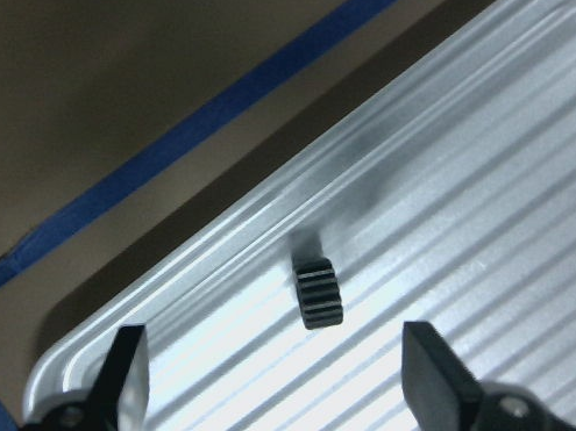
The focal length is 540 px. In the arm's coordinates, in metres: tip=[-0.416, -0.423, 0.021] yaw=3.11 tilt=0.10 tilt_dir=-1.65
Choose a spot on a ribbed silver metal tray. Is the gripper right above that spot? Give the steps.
Ribbed silver metal tray: at (452, 198)
Spot straight below the gripper: (266, 315)
Gap right in the image ≈ 0.065 m
Gap up in the image ≈ 0.040 m
Image right, in the arm's axes = (cos(yaw), sin(yaw)) = (cos(3.11), sin(3.11)) = (-1.000, 0.032)
Image up, in the arm's axes = (-sin(yaw), cos(yaw)) = (-0.032, -1.000)
Move = gap right × image right + gap up × image up = 0.065 × (-1.000, 0.032) + 0.040 × (-0.032, -1.000) = (-0.066, -0.038) m
Goal = tip + move = (-0.416, -0.423) + (-0.066, -0.038) = (-0.482, -0.461) m
Length of the move = √((-0.066)² + (-0.038)²) = 0.076 m
Lined up (within 0.02 m)? 0.076 ≥ 0.02, so no
